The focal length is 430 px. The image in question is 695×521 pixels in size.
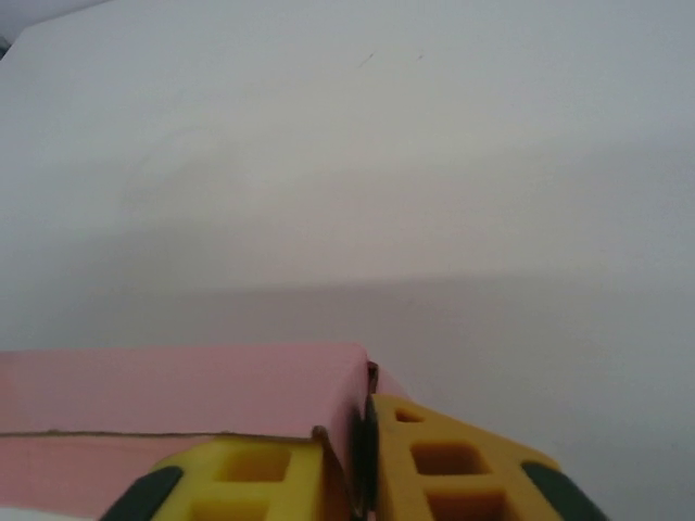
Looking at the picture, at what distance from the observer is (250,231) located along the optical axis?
0.27 metres

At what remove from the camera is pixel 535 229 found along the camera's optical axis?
21.1 centimetres

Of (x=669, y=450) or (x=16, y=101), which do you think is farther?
(x=16, y=101)

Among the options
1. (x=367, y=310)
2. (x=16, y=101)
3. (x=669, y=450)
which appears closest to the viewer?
(x=669, y=450)

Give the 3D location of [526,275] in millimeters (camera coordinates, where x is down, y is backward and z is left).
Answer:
(7, -201, -84)

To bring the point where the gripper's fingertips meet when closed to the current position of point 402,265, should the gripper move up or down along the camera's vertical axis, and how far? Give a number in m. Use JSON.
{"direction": "up", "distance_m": 0.033}

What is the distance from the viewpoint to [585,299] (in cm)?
18.8

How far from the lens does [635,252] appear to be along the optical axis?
7.50 inches

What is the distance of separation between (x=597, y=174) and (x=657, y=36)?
108mm

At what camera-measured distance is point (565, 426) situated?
16.6cm

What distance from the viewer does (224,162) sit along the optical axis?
0.31 meters

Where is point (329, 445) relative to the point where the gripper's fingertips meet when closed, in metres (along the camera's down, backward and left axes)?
(-0.003, 0.019, 0.005)

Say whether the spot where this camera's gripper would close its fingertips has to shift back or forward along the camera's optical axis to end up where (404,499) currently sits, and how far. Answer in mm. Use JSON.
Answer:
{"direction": "back", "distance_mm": 37}

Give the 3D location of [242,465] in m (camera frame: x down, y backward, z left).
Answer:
(0.035, -0.072, 0.018)

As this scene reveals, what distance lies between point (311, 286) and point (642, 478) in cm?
16.5

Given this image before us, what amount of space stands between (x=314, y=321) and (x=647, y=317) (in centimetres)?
15.1

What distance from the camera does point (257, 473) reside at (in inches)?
2.88

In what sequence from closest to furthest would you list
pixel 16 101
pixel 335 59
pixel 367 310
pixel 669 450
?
1. pixel 669 450
2. pixel 367 310
3. pixel 335 59
4. pixel 16 101

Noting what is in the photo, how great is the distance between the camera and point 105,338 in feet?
0.86

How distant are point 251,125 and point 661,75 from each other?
0.863 feet

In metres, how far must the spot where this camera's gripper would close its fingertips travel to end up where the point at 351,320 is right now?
0.12

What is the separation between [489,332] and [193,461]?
15.5 centimetres

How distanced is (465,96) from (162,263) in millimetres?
225

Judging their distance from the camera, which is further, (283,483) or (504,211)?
(504,211)

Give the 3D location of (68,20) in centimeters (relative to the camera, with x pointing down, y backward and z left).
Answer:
(-31.7, -55.5, 37.0)

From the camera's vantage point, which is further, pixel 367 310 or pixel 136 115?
pixel 136 115

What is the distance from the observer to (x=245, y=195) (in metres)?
0.29
